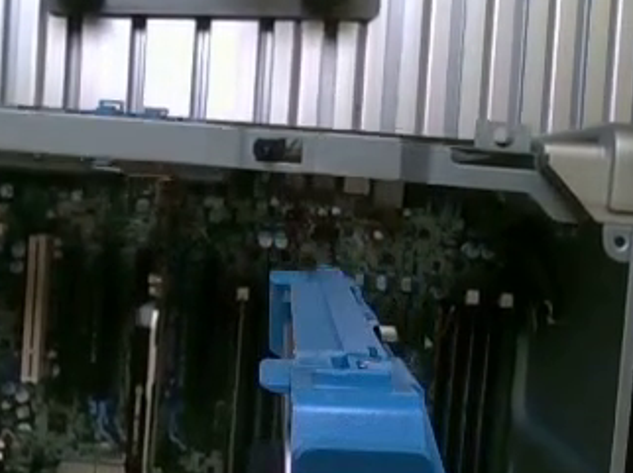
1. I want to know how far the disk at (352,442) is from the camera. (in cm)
11.3 cm
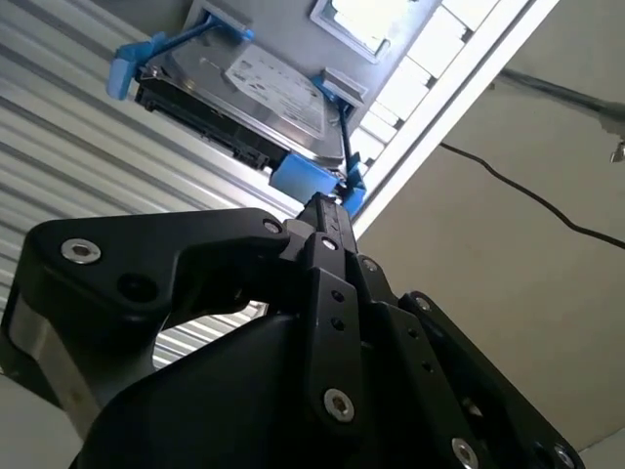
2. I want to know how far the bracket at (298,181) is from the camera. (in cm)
17.0 cm
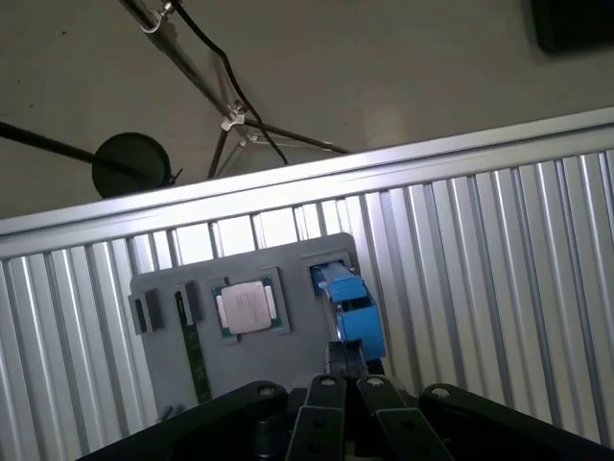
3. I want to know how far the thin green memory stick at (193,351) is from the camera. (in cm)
32.6 cm
